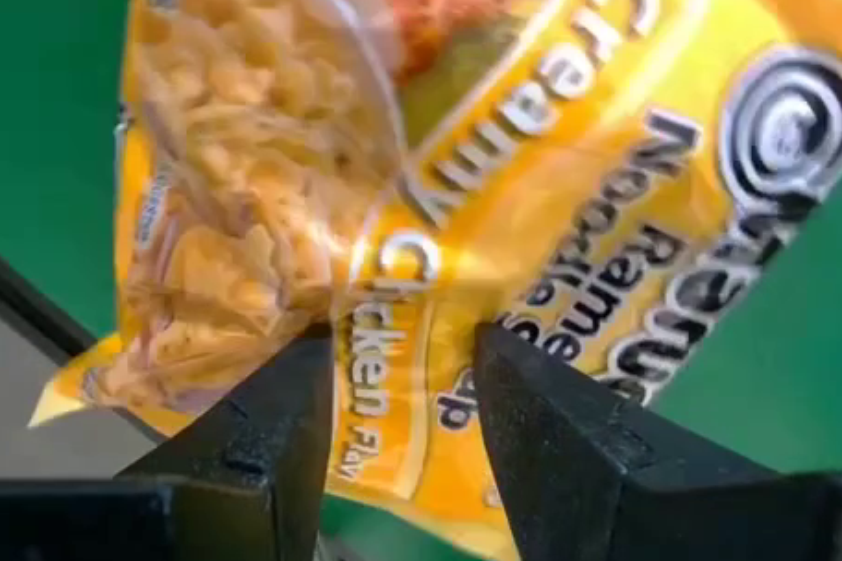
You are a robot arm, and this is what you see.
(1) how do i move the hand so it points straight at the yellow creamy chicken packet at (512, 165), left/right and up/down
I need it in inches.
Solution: Right by 0.4 in and up by 1.5 in
